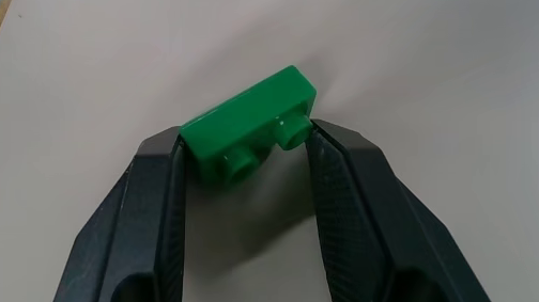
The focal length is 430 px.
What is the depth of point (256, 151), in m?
0.098
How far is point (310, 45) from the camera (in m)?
0.121
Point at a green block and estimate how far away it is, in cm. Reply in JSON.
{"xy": [248, 128], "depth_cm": 8.9}
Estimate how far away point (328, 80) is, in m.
0.114
